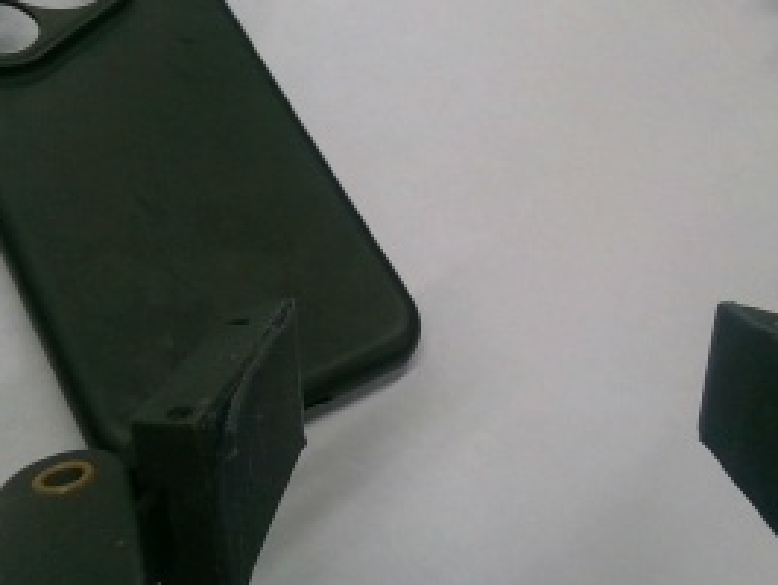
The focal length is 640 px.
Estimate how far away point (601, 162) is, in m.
0.219
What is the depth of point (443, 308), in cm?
17.2
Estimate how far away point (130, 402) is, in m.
0.126
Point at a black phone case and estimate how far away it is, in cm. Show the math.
Pixel: (174, 217)
Endpoints: (2, 241), (288, 108)
Size in the image = √((288 - 2)² + (241 - 108)²) = 315 px
Real size ≈ 7.5 cm
Depth = focal length · real size / size in the image = 640 · 7.5 / 315 = 15.2 cm
